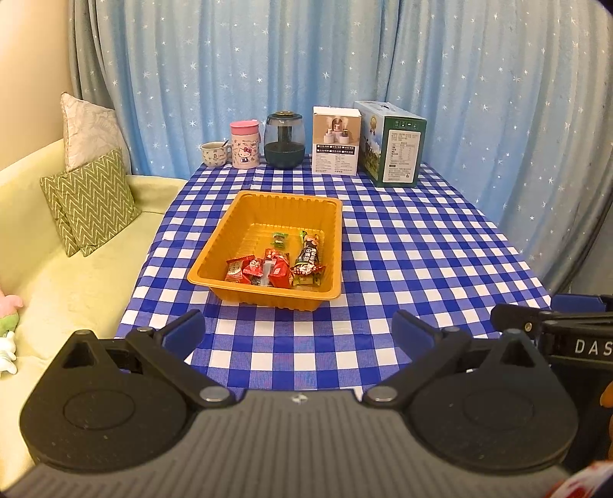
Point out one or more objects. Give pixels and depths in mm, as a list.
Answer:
- dark bar [308, 257]: 499 mm
- snacks [276, 266]: 456 mm
- orange tray [215, 249]: 454 mm
- bench [422, 245]: 565 mm
- small green candy [280, 239]: 554 mm

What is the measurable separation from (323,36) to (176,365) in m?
1.142

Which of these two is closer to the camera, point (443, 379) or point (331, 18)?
point (443, 379)

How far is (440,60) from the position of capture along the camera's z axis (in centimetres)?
79.8

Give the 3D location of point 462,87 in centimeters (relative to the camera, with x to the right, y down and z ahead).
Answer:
(60.5, -56.9, 81.3)

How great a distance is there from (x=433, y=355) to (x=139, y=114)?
151.5cm

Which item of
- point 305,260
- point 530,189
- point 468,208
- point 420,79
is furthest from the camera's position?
point 530,189

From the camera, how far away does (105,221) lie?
107.6 centimetres

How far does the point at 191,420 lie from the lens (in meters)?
0.050

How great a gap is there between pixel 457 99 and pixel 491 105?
147 millimetres

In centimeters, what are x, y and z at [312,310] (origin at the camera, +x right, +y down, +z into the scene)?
(2.2, 10.3, 42.6)

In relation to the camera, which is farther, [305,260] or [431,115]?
[431,115]

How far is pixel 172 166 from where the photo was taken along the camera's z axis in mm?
1337

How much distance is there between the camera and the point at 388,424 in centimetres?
4.9

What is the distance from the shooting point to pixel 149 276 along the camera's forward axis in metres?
0.473

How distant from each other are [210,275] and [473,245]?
553mm

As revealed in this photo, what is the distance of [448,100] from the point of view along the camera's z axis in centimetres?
86.6

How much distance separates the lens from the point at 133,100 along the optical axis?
3.643 feet
